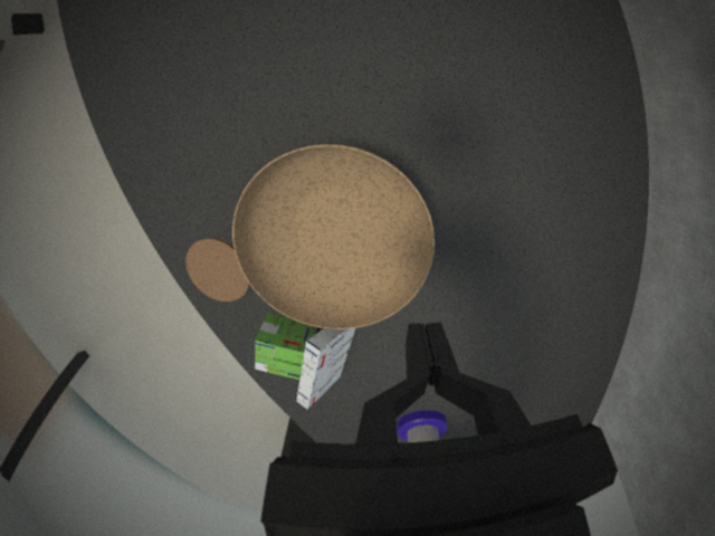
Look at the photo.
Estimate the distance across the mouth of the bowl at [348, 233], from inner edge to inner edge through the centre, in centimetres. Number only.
17.3
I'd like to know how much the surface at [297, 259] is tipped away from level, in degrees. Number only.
27
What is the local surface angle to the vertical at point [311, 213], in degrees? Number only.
90
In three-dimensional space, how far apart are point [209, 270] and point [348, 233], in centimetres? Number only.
17.5
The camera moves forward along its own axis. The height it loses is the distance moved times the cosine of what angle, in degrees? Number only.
31
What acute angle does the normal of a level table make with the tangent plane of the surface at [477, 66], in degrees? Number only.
90
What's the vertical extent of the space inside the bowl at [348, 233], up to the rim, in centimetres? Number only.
5.3
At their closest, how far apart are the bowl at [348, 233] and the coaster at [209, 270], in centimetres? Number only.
4.2
